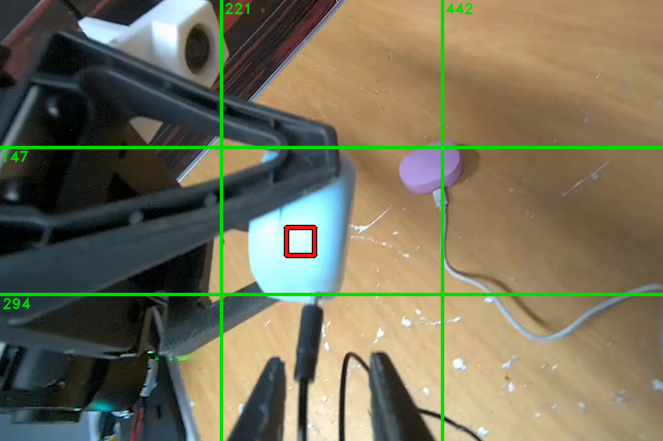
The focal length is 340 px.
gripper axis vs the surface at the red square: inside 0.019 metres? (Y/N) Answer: N
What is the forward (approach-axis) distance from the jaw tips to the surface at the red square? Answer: 0.008 metres
